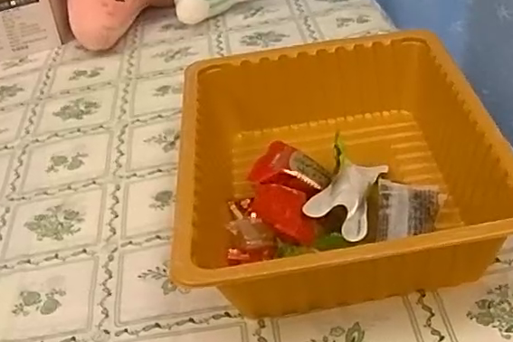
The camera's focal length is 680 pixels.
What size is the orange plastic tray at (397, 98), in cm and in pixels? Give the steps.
Actual size ≈ 21.6 cm
Edge pixels: (176, 198), (509, 144)
Apparent size = √((509 - 176)² + (198 - 144)²) = 337 px
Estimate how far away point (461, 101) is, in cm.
46.7
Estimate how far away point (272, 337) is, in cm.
40.8
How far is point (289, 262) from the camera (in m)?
0.363
